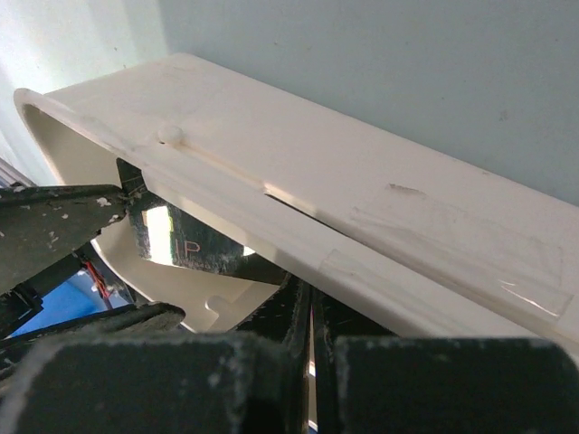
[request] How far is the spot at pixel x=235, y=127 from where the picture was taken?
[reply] Estimated at 11.5 centimeters.
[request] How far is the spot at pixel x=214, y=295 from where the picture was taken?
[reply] Estimated at 17.6 centimeters.
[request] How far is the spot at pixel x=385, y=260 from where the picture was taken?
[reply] Estimated at 8.1 centimeters.
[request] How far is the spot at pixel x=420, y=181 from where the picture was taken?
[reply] Estimated at 10.1 centimeters.
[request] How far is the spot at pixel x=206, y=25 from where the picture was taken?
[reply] Estimated at 14.1 centimeters.
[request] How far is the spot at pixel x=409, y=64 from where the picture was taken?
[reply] Estimated at 10.3 centimeters.
